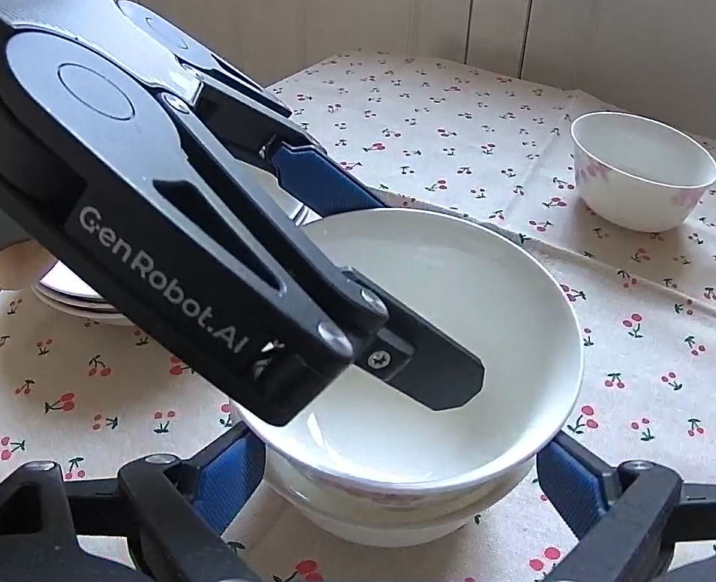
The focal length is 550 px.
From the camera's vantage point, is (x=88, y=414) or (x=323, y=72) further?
(x=323, y=72)

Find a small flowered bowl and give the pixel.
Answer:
(643,179)

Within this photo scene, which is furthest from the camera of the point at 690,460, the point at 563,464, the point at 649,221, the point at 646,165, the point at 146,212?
the point at 646,165

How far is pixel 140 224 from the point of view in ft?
0.26

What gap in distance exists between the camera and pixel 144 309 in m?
0.08

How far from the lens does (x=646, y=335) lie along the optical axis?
11.06 inches

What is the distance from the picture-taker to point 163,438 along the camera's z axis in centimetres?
23.9

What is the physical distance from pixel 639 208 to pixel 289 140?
246 mm

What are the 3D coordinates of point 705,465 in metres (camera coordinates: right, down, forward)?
(0.160, 0.081, 0.214)

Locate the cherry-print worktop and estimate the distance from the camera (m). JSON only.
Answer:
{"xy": [707, 330], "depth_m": 0.281}

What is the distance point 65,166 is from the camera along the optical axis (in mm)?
77

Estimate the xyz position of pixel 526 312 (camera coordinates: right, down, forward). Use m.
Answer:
(0.052, 0.007, 0.167)

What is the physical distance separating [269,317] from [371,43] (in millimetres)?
871

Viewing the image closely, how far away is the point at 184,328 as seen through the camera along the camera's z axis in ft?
0.28

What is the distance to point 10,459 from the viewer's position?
0.741ft

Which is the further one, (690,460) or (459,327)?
(690,460)

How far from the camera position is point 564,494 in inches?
4.41

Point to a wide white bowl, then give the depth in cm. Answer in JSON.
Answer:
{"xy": [515, 339], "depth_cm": 16.8}

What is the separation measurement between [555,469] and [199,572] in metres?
0.09

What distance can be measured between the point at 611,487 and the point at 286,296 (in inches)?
2.77
